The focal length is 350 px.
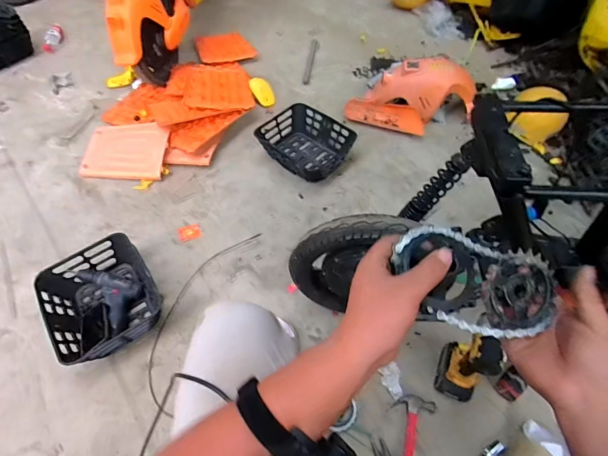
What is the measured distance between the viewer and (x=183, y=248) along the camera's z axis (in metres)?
1.115

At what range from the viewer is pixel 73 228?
45.69 inches

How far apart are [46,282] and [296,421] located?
966 mm

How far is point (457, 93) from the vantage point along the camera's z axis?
116.6 cm

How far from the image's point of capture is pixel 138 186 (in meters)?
1.237

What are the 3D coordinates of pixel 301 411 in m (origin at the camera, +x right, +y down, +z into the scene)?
(-0.002, 0.155, 0.300)

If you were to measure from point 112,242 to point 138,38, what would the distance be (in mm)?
781

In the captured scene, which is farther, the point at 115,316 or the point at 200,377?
the point at 115,316

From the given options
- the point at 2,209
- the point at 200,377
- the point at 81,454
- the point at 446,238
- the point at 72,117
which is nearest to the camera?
the point at 446,238

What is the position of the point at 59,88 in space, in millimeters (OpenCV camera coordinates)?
(-1066, -608, 1544)

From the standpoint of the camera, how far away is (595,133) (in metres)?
0.953

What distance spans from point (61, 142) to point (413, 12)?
61.11 inches

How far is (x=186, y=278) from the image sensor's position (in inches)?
41.76

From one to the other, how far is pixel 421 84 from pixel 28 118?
1545 millimetres

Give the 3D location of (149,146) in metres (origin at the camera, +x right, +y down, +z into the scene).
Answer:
(-0.565, -0.297, 1.295)

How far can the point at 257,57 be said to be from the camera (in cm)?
160.8

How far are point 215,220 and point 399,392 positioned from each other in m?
0.724

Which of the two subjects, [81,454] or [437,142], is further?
[437,142]

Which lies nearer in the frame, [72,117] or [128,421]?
[128,421]

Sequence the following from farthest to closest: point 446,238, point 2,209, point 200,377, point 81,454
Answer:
point 2,209
point 81,454
point 200,377
point 446,238

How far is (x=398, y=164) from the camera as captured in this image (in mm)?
1194

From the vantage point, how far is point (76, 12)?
189.1cm

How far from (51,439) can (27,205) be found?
2.528 ft
